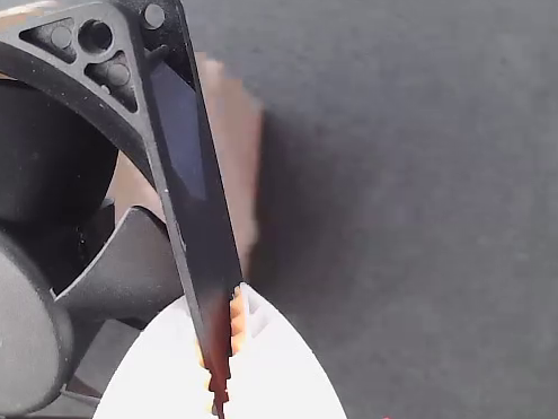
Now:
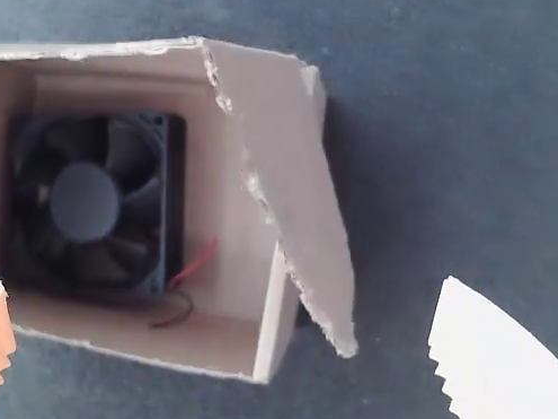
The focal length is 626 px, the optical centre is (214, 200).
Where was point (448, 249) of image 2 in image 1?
[378, 252]
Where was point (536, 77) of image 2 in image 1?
[457, 91]
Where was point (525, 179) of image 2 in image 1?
[451, 184]
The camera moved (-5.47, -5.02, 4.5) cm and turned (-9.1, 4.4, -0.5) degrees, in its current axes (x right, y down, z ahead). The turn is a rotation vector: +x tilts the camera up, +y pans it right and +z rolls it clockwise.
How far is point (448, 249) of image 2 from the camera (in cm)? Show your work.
Same point in image 1: (378, 252)
Lens distortion: too large to triangulate
Depth ≈ 30.2 cm
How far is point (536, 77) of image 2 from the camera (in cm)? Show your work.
Same point in image 1: (457, 91)
Lens distortion: too large to triangulate
Depth ≈ 28.6 cm
